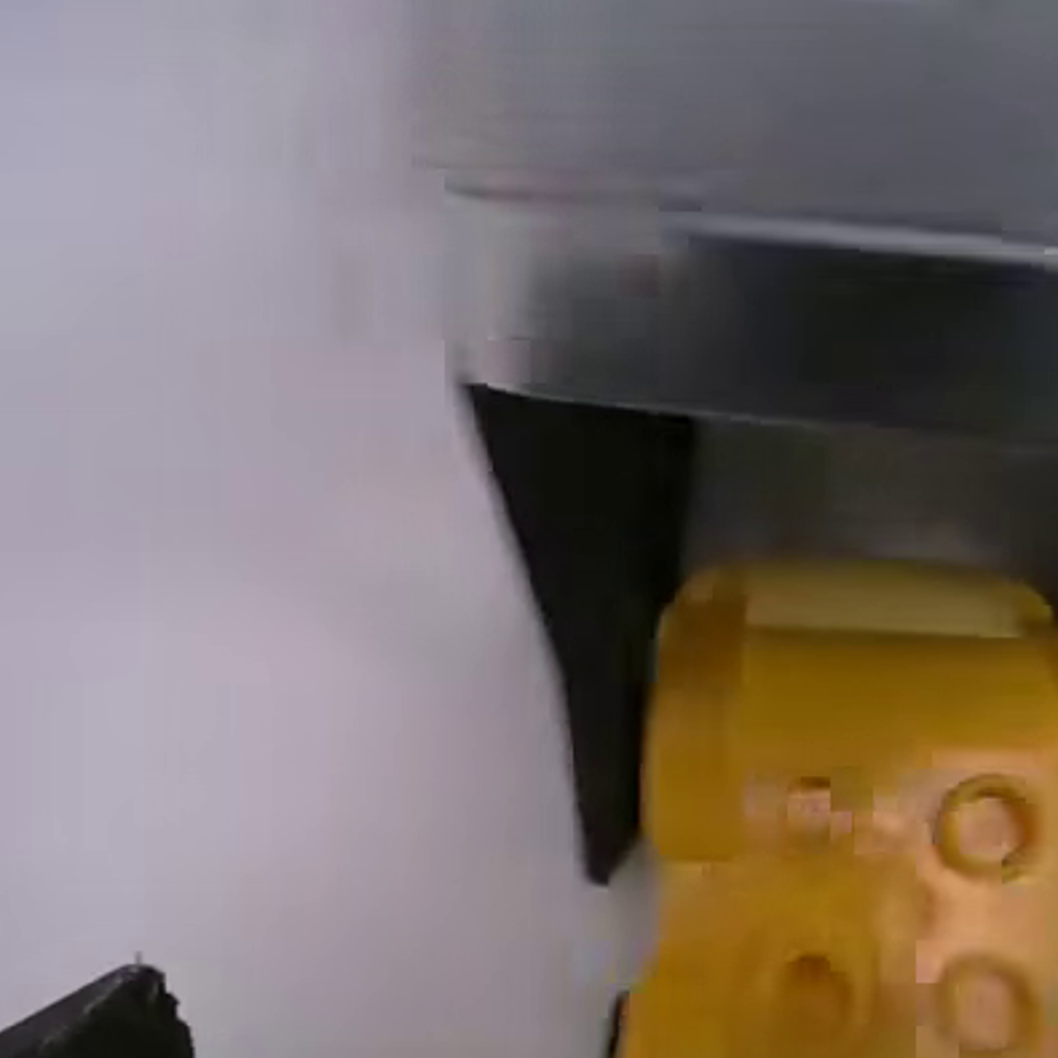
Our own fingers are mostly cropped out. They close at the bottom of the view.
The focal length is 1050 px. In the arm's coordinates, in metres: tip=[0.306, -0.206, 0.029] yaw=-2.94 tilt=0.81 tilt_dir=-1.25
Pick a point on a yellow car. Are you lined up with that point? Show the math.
Yellow car: pixel (874, 936)
Going straight down, the gripper lands at: (716, 1028)
Offset right in the picture ≈ 0.018 m
Offset up in the picture ≈ 0.011 m
Picture right, in the arm's axes = (cos(yaw), sin(yaw)) = (cos(-2.94), sin(-2.94)) = (-0.980, -0.200)
Picture up, in the arm's axes = (-sin(yaw), cos(yaw)) = (0.200, -0.980)
Move = offset right × picture right + offset up × picture up = 0.018 × (-0.980, -0.200) + 0.011 × (0.200, -0.980) = (-0.015, -0.014) m
New position = tip + move = (0.306, -0.206) + (-0.015, -0.014) = (0.291, -0.220) m
Distance to move = √((-0.015)² + (-0.014)²) = 0.021 m
Lined up (within 0.02 m)? 0.021 ≥ 0.02, so no
